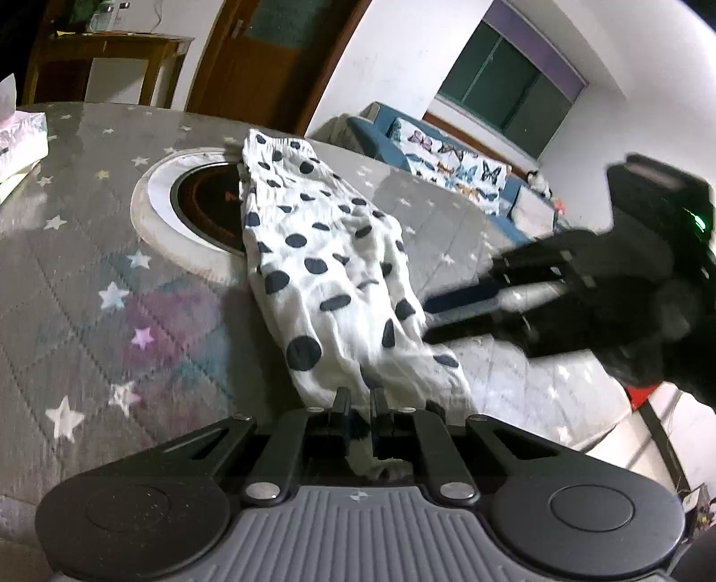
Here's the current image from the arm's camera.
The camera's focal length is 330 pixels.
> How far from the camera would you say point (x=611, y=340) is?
About 0.135 metres.
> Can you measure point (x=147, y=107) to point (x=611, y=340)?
About 0.756 metres.
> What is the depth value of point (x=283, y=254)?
About 0.277 metres.
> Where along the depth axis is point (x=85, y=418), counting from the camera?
About 0.125 metres.
